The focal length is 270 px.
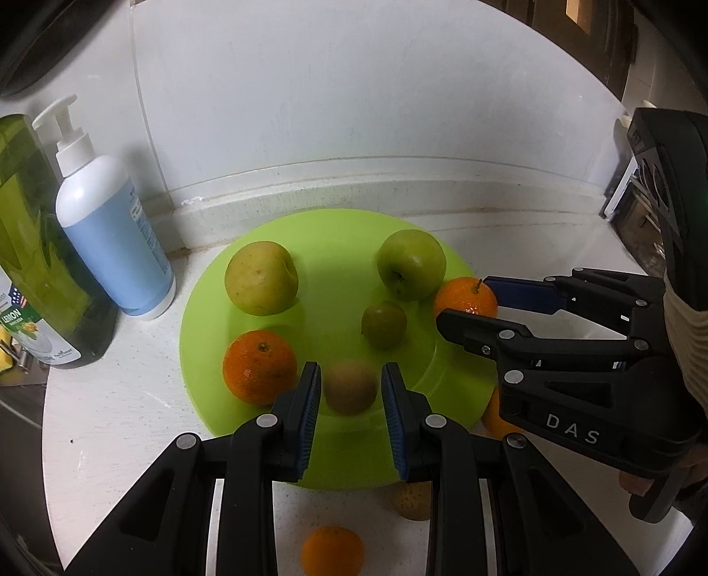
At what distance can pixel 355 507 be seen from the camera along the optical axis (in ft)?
0.39

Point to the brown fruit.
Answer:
(350, 387)

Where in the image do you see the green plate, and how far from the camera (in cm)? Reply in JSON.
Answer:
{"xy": [336, 248], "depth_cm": 22.6}

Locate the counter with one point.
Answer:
[111, 412]

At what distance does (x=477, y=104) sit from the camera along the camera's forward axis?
196mm

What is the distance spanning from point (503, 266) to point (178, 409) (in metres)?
0.30

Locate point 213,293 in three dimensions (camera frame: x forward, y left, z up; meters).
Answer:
(0.181, 0.101, 0.006)

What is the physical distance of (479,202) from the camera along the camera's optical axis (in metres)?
0.29

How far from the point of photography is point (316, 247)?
0.738 ft

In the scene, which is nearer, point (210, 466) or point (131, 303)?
point (210, 466)

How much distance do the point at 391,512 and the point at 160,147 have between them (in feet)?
1.01

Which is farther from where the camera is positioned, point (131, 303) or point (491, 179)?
point (491, 179)

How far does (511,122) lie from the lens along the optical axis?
21.6cm

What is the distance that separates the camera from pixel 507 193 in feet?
0.93

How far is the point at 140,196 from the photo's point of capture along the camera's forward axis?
181 millimetres

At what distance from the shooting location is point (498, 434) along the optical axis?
13.2 centimetres

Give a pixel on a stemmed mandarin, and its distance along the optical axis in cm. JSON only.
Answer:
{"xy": [465, 299], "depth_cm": 14.3}

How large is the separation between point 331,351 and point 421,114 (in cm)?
22.0

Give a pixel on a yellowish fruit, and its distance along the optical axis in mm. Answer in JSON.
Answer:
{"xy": [414, 501], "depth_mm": 106}

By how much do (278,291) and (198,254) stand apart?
130 mm

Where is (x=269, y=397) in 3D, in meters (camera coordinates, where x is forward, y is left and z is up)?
(0.131, 0.042, -0.050)

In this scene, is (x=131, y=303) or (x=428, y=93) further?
(x=428, y=93)
